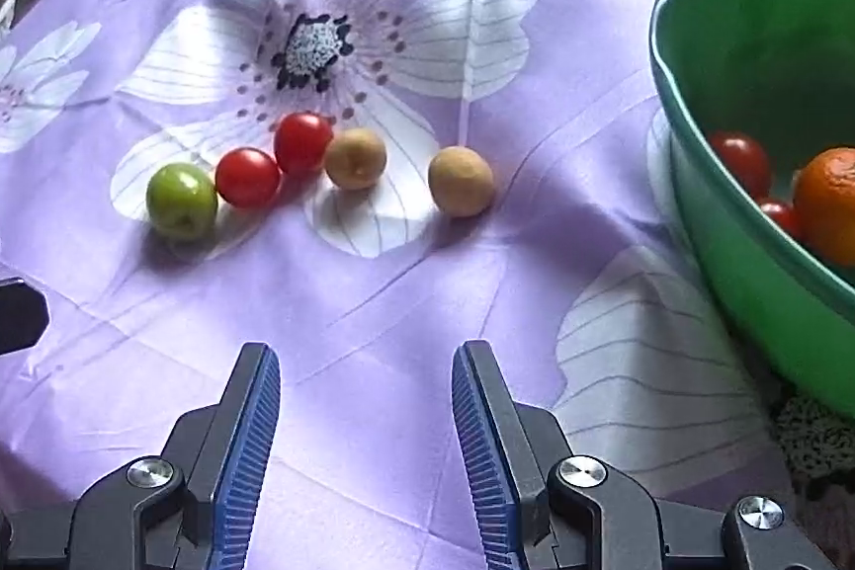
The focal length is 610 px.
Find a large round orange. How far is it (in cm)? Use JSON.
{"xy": [848, 195], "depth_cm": 15.2}
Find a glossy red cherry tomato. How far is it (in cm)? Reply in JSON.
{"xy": [244, 177], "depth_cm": 26.0}
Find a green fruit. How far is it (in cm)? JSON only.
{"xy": [184, 203], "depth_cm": 25.2}
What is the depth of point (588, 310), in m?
0.170
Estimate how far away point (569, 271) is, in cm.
18.6
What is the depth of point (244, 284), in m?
0.243
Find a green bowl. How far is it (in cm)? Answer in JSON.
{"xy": [810, 34], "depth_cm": 21.3}
